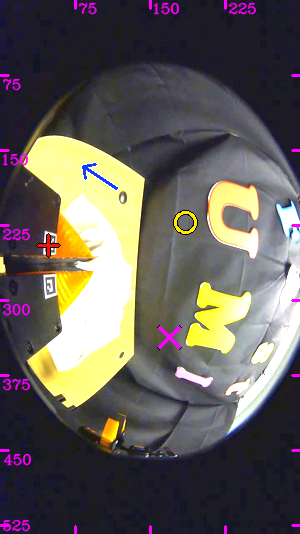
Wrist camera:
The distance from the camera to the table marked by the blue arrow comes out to twenty-six centimetres.
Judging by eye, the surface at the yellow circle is fifty-one centimetres from the camera.
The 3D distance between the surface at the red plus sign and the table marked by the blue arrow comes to thirty-seven centimetres.
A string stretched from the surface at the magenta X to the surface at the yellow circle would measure fifty-eight centimetres.
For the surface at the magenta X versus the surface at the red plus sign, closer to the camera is the surface at the red plus sign.
